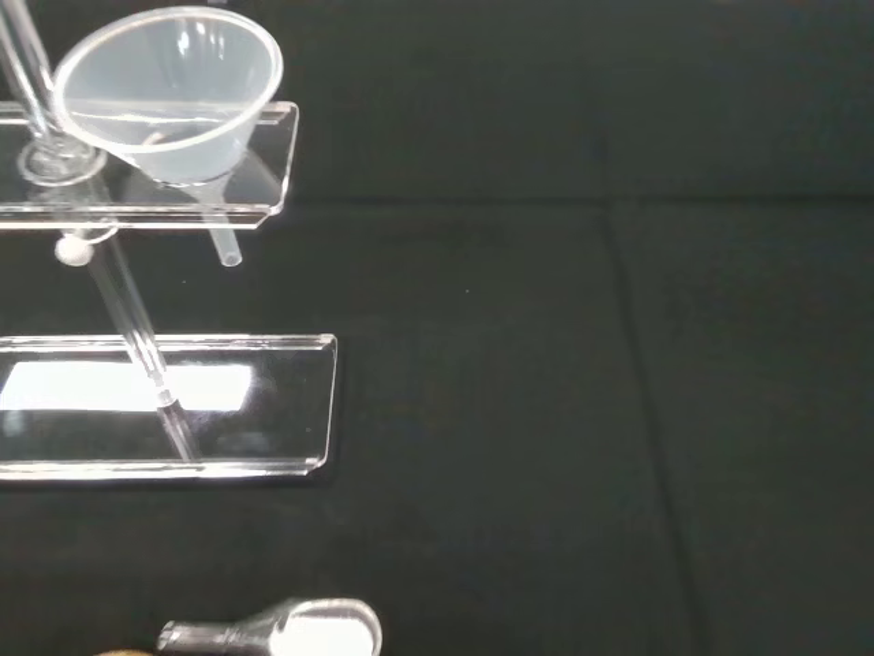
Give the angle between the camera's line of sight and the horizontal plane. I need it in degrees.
49 degrees
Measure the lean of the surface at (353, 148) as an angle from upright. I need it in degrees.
90 degrees
